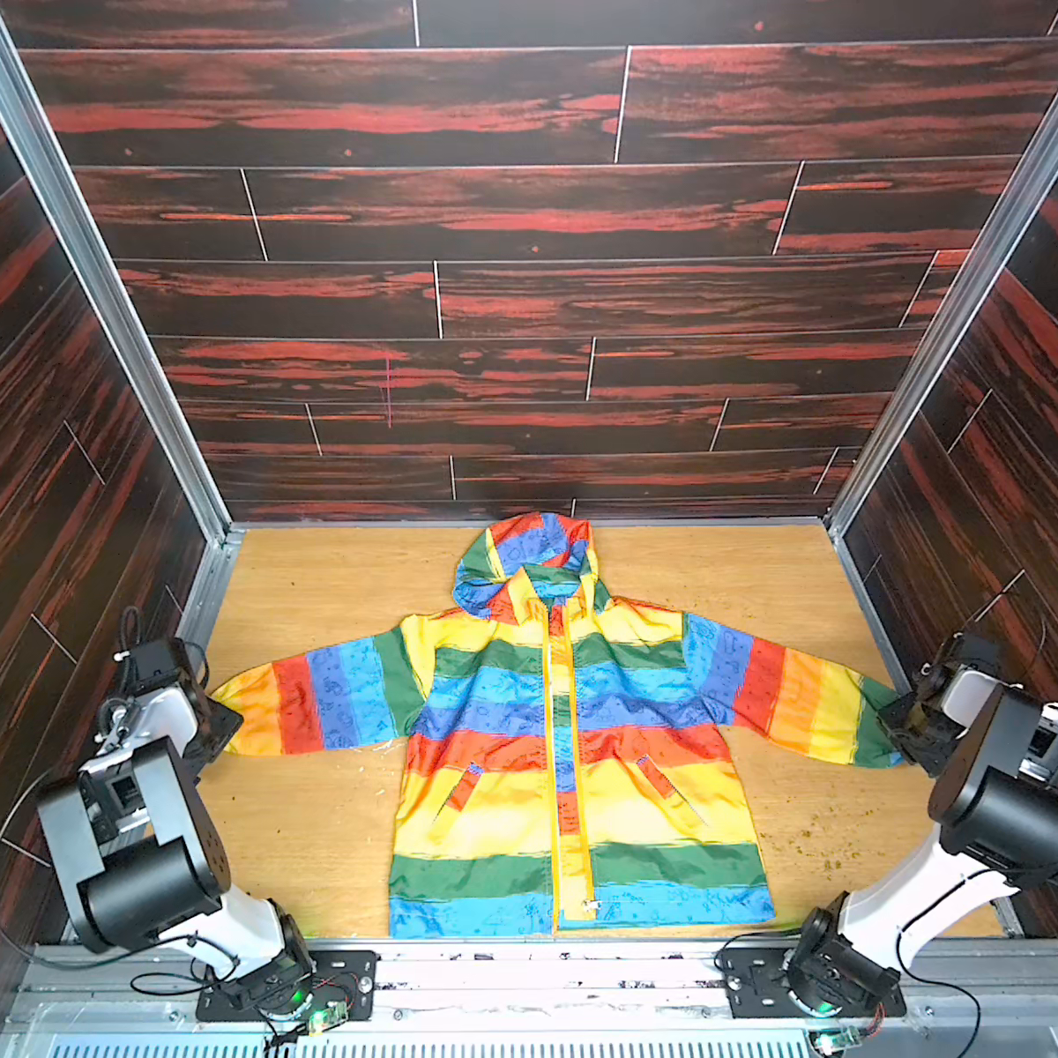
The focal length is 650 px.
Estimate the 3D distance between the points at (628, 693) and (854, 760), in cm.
32.8
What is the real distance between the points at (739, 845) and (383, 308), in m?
0.876
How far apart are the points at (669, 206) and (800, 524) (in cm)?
65.8
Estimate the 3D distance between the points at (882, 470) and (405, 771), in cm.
95.1
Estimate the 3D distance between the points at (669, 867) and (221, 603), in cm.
82.9
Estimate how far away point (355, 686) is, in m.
1.004
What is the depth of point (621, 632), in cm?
106.4
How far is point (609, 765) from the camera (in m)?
0.920
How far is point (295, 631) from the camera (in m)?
1.084
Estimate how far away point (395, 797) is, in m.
0.898
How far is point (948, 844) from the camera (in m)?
0.516
